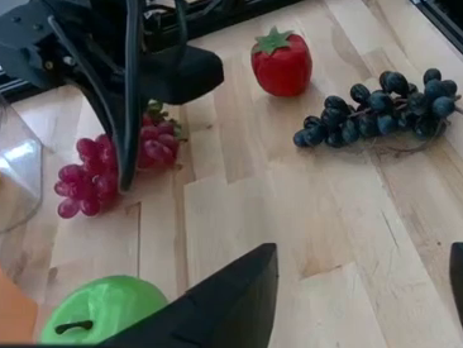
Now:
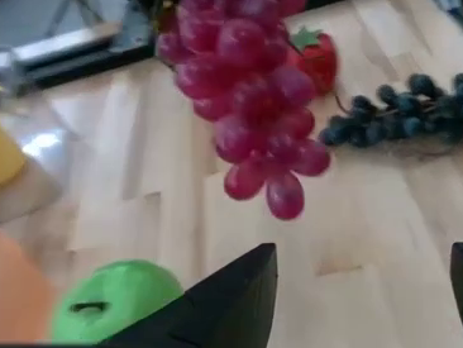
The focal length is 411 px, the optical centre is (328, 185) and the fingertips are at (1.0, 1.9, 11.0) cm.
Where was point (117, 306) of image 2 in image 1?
[101, 325]
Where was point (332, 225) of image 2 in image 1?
[311, 227]
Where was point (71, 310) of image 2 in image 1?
[56, 331]
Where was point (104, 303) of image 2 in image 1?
[88, 321]
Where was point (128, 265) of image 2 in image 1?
[110, 282]
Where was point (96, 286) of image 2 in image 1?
[80, 305]
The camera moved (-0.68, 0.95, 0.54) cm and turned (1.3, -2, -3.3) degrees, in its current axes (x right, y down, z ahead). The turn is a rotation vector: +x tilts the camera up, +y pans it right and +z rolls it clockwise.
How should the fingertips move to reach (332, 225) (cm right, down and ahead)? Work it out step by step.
In image 1: (311, 227)
Lens distortion: small
With the camera's turn undone = (311, 227) rotated by (-1.3, 2, 3.3) degrees = (323, 236)
Disparity in y = 236 - 225 = 11 px
Pixels from centre = 236 - 185 = 51 px
Depth = (focal length * move down - pixels from centre * move ahead) / disparity = (411 * 0.95 - 51 * 0.54) / 11 = (390.45 - 27.54) / 11 = 362.91 / 11 = 33.0 cm
Right of the camera = (x - centre x) * depth / focal length = (332 - 328) * 33.0 / 411 = 0.3 cm
Down from the camera = (y - centre y) * depth / focal length = (225 - 185) * 33.0 / 411 = 3.2 cm
From the fingertips = (right, down, depth) - fingertips = (0.3, 3.2, 33.0) - (1.0, 1.9, 11.0) = (-0.7, 1.3, 22.0) cm
Would the fingertips close on that exact spot? no
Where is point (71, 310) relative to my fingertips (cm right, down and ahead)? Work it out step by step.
In image 1: (56, 331)
Lens distortion: small
With the camera's turn undone = (56, 331) rotated by (-1.3, 2, 3.3) degrees = (66, 323)
Disparity in y = 323 - 310 = 13 px
Pixels from centre = 323 - 185 = 138 px
Depth = (focal length * move down - pixels from centre * move ahead) / disparity = (411 * 0.95 - 138 * 0.54) / 13 = (390.45 - 74.52) / 13 = 315.93 / 13 = 24.3 cm
Right of the camera ~ -15.4 cm
Down from the camera ~ 7.5 cm
From the fingertips = (right, down, depth) - fingertips = (-15.4, 7.5, 24.3) - (1.0, 1.9, 11.0) = (-16.4, 5.6, 13.3) cm
Would the fingertips close on that exact spot? no
